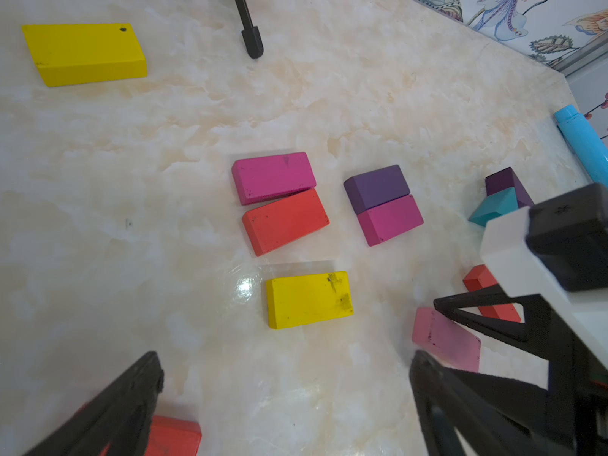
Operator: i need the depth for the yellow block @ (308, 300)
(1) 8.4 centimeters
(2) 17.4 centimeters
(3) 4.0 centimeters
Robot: (2) 17.4 centimeters
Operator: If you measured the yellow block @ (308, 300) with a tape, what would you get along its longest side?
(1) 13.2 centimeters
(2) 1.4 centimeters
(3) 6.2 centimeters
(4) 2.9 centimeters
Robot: (3) 6.2 centimeters
